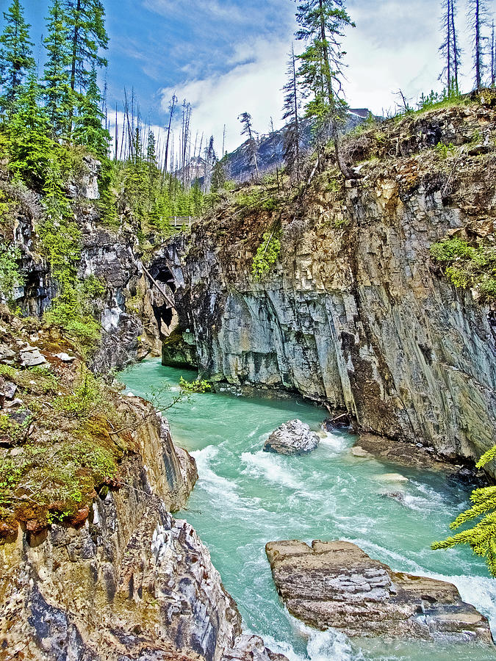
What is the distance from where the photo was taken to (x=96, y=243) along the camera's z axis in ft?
62.5

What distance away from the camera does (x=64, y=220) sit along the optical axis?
1533 cm

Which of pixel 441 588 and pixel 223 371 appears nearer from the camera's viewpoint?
pixel 441 588

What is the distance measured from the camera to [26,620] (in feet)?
10.8

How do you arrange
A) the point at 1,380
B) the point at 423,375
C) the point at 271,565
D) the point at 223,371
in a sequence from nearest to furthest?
the point at 1,380
the point at 271,565
the point at 423,375
the point at 223,371

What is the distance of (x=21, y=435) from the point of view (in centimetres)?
461

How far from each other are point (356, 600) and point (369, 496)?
148 inches

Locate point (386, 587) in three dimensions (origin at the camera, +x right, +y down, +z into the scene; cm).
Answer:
(247, 458, 623)

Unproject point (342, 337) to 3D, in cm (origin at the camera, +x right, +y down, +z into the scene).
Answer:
(377, 28, 1405)

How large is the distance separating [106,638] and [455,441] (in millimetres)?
10430

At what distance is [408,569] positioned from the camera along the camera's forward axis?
7.01 metres

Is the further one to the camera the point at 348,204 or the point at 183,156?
the point at 183,156

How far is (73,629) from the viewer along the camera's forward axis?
142 inches

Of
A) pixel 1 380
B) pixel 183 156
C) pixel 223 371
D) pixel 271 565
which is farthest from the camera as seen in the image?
pixel 183 156

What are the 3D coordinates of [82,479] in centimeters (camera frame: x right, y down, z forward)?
(-216, 195, 457)

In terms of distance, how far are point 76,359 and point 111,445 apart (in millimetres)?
2903

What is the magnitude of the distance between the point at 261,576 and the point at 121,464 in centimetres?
377

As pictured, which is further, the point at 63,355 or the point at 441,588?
the point at 63,355

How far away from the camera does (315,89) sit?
607 inches

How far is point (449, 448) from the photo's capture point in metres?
10.9

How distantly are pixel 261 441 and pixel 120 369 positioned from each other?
13817mm

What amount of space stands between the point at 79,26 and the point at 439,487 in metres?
27.6

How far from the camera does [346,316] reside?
546 inches
